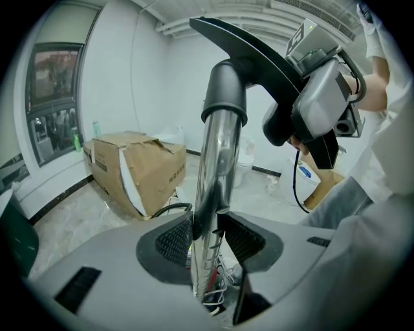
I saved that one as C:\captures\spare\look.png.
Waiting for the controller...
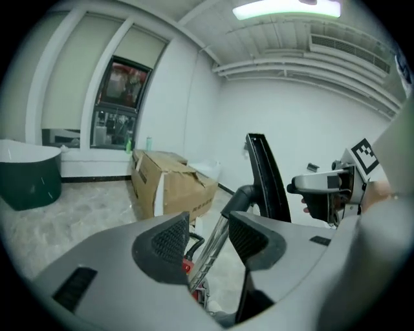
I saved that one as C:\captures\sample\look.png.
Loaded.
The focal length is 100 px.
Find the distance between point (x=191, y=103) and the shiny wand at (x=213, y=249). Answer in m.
2.07
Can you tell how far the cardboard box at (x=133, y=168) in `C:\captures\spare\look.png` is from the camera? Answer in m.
0.49
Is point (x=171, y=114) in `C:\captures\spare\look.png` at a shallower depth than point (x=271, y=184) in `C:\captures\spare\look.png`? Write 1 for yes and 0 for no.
0
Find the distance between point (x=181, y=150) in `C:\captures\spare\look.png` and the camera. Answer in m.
1.05
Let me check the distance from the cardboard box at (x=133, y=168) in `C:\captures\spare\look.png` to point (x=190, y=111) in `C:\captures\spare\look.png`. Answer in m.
1.56
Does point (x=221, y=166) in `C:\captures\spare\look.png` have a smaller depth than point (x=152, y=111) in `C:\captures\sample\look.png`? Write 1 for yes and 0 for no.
1
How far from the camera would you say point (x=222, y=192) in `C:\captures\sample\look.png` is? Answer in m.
1.95
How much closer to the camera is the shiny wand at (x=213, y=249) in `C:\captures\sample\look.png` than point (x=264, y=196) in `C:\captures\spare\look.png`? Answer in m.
1.10
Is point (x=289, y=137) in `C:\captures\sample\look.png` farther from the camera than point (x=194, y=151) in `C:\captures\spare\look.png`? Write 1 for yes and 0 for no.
0
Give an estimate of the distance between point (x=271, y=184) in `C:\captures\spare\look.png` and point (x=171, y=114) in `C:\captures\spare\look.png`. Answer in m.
2.30
